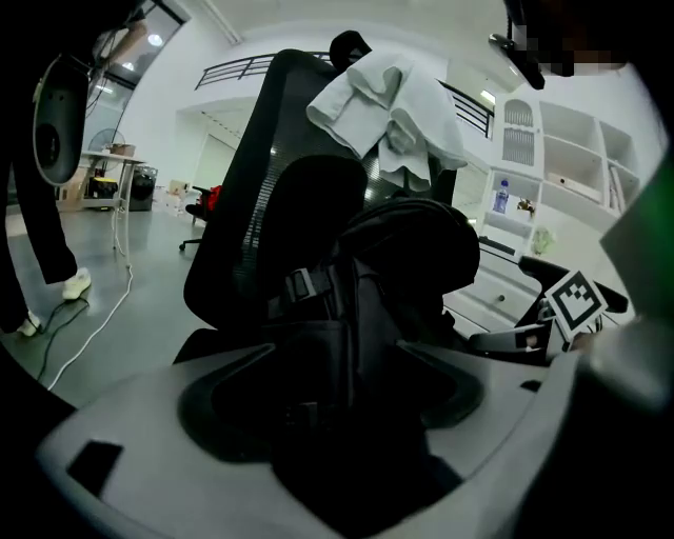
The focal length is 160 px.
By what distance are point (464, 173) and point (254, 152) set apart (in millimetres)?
3910

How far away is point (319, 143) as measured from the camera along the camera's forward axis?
19.2cm

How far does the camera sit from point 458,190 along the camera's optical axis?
3.02 m

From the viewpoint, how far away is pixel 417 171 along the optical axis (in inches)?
9.21

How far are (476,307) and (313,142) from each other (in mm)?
581

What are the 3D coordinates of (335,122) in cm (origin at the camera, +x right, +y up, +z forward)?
(-0.6, 21.7, 18.6)

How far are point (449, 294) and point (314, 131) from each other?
559mm

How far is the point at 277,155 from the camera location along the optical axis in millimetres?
177

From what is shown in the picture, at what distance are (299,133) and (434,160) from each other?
0.922ft

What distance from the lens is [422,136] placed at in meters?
0.19

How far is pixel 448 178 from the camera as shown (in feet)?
1.11

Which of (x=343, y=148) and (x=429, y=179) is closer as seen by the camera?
(x=343, y=148)

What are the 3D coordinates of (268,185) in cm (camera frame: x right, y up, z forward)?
(-9.3, 10.8, 18.3)

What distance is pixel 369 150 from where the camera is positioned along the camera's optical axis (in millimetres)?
213

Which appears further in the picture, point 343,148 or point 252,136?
point 343,148

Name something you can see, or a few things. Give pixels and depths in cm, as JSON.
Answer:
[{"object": "buckled strap", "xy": [305, 284], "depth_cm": 13.4}]

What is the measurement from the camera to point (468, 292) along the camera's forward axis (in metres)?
0.42
